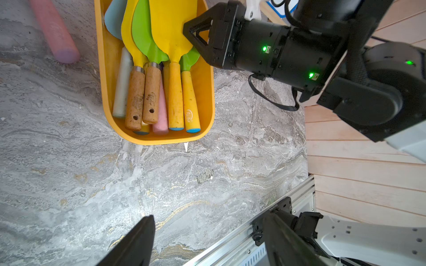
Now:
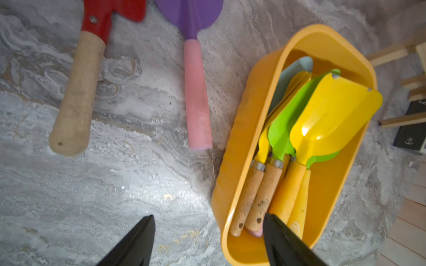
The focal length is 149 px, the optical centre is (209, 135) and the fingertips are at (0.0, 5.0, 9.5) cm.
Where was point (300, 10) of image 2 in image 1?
out of view
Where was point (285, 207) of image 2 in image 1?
[174, 98]
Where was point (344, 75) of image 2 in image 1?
out of view
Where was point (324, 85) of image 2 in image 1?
out of view
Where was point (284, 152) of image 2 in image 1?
[156, 56]
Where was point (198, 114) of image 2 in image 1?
[49, 24]
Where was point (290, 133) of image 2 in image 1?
[154, 40]
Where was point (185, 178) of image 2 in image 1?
[78, 104]
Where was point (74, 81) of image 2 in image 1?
out of view
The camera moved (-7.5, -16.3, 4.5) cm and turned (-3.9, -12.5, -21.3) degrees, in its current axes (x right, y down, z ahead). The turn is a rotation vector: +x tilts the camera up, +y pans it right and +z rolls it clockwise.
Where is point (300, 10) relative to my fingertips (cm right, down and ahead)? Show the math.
Match in image 1: out of view, so can't triangulate
Depth ≈ 19.3 cm
Right of the camera ≈ 11.9 cm
Down from the camera ≈ -15.2 cm
From the fingertips = (right, down, depth) - fingertips = (11.9, -15.2, 19.3) - (0.0, 5.0, 9.5) = (11.9, -20.2, 9.8) cm
Between the fingers? no
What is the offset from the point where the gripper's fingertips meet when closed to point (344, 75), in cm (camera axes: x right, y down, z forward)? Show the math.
Match in image 1: out of view, so can't triangulate
Depth ≈ 18.3 cm
Right of the camera ≈ 16.6 cm
Down from the camera ≈ -7.0 cm
From the fingertips = (right, down, depth) - fingertips = (16.6, -7.0, 18.3) - (0.0, 5.0, 9.5) = (16.6, -12.0, 8.8) cm
Between the fingers? no
